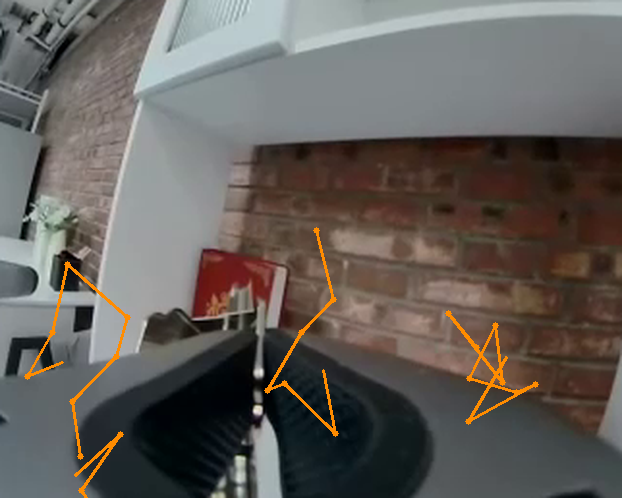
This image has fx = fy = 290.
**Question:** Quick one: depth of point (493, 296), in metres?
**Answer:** 0.433

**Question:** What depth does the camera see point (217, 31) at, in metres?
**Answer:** 0.280

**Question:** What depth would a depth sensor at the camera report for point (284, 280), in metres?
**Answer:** 0.483

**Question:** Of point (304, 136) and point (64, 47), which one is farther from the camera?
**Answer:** point (64, 47)

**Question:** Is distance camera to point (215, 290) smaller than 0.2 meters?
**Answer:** No.

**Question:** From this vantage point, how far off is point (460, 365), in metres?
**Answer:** 0.449

